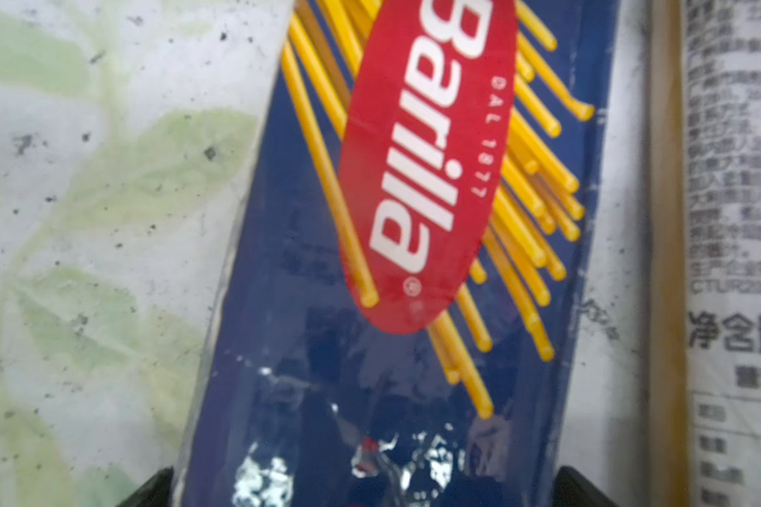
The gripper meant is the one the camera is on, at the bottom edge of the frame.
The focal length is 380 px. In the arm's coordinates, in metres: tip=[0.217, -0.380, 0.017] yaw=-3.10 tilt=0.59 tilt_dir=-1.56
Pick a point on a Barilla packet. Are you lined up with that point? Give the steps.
Barilla packet: pixel (365, 470)
Where the gripper would land: (371, 492)
Gap right in the image: about -0.002 m
Gap up in the image: about 0.014 m
Image right, in the arm's axes = (cos(yaw), sin(yaw)) = (cos(-3.10), sin(-3.10)) = (-0.999, -0.042)
Image up, in the arm's axes = (-sin(yaw), cos(yaw)) = (0.042, -0.999)
Move = gap right * image right + gap up * image up = -0.002 * (-0.999, -0.042) + 0.014 * (0.042, -0.999) = (0.003, -0.014) m
Goal = tip + move = (0.217, -0.380) + (0.003, -0.014) = (0.220, -0.394) m
Distance to move = sqrt(0.003^2 + (-0.014)^2) = 0.014 m
Lined up (within 0.02 m)? 0.014 < 0.02, so yes
